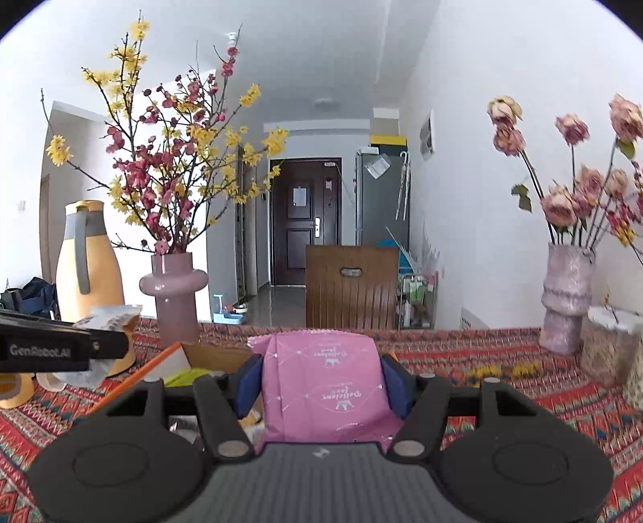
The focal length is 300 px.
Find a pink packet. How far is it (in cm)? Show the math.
Position in the image: (326, 382)
Endpoints: (262, 389), (385, 389)
Size in the image = 385 − 262 = 123 px
Real size ≈ 4.7 cm
Distance = focal length × real size / size in the image = 300 × 4.7 / 123 = 11.5 cm
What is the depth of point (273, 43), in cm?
201.8
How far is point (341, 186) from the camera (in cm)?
457.2
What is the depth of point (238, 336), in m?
0.659
